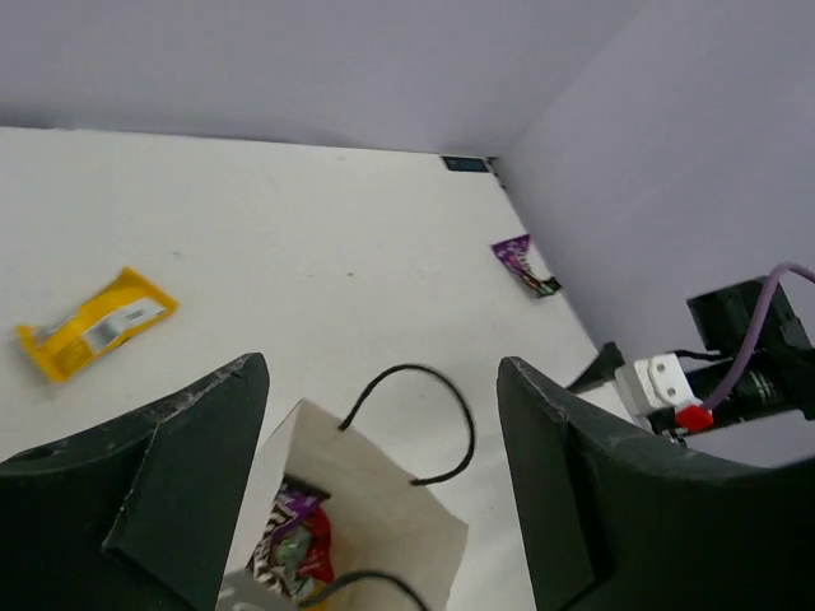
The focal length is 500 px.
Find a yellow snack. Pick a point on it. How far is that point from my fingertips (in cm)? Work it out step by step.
Where the fingertips would meet: pixel (380, 366), depth ~ 14.9 cm
Yellow snack: pixel (131, 304), depth ~ 46.1 cm
Forward = object depth - fingertip depth = 46.1 - 14.9 = 31.2 cm
Right of the fingertips ~ -24.1 cm
Down from the fingertips ~ -2.2 cm
Total distance = sqrt(forward**2 + right**2 + down**2) = sqrt(31.2**2 + (-24.1)**2 + (-2.2)**2) = 39.5 cm
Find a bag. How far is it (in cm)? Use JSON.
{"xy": [391, 527], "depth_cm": 36.1}
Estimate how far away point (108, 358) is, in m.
0.453
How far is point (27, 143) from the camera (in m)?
0.512
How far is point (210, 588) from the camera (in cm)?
10.8
